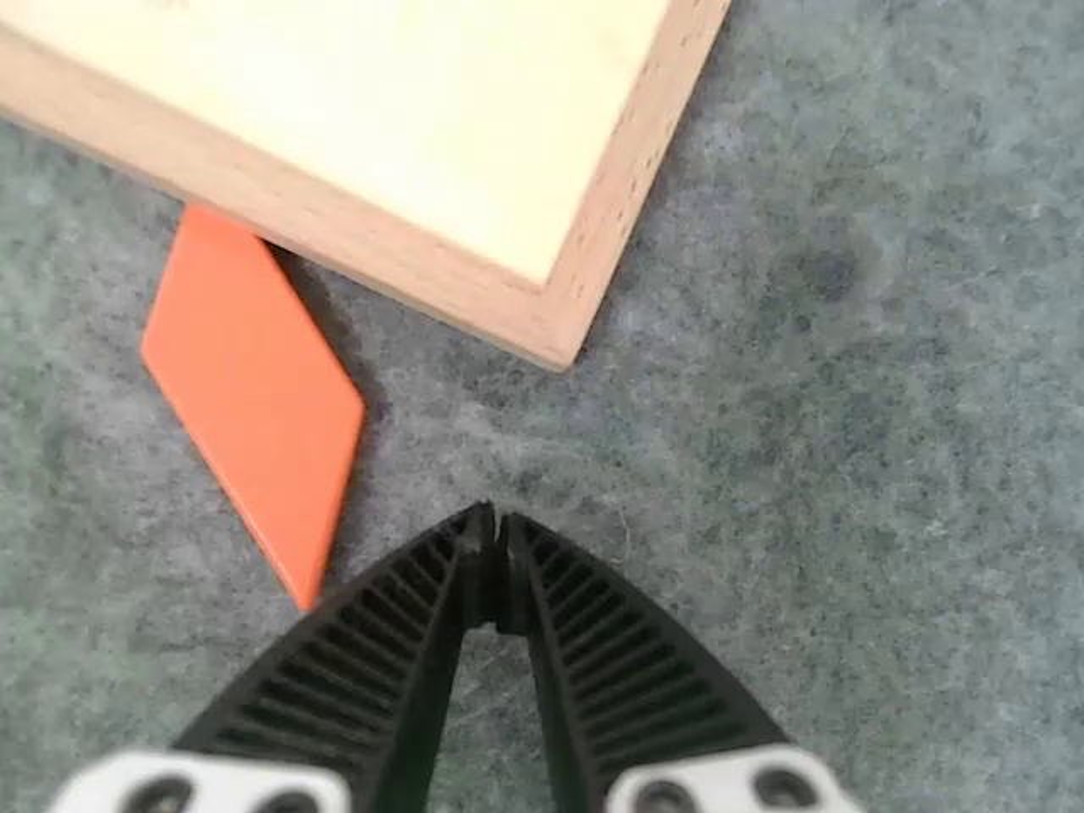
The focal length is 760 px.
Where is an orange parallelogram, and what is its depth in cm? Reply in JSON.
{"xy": [254, 398], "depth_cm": 12.3}
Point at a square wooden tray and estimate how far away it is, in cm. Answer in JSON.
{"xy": [341, 229], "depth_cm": 13.3}
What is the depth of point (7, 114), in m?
0.125
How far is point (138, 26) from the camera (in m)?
0.129
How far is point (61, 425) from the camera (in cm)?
12.5
